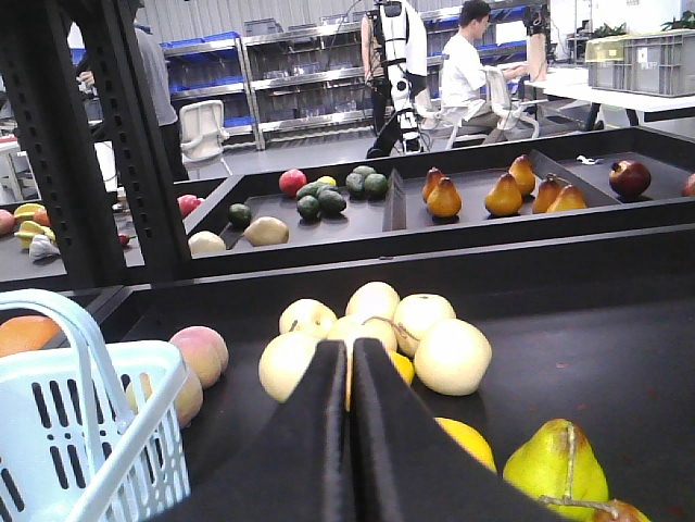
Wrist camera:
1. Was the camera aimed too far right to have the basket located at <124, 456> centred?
yes
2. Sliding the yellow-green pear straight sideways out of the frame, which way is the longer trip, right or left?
left
